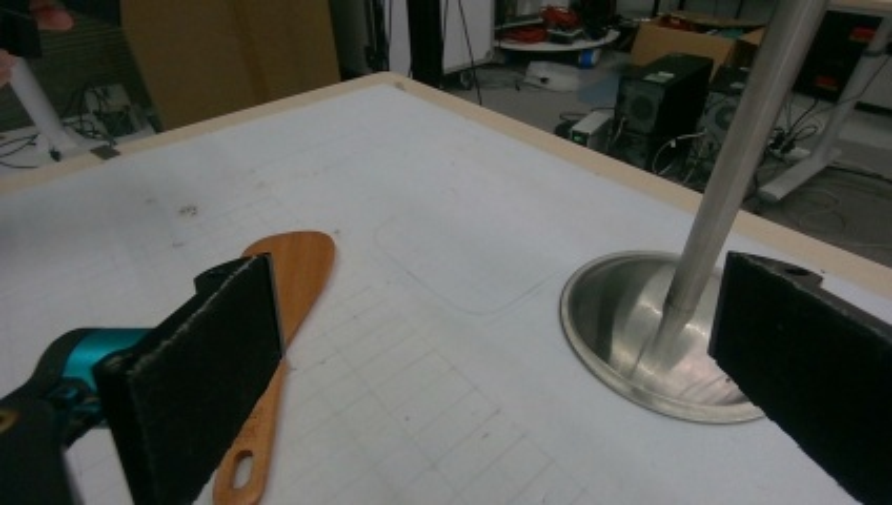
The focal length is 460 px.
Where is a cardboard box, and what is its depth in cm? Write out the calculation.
Position in the image: (230, 55)
Edges: (137, 64), (337, 64)
Apparent size = 337 - 137 = 200 px
True size ~ 72.0 cm
Distance = focal length * true size / apparent size = 460 * 72.0 / 200 = 165.6 cm
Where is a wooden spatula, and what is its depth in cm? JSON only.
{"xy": [301, 249], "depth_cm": 37.2}
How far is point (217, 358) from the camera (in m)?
0.07
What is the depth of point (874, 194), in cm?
154.3
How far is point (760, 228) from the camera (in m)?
0.38
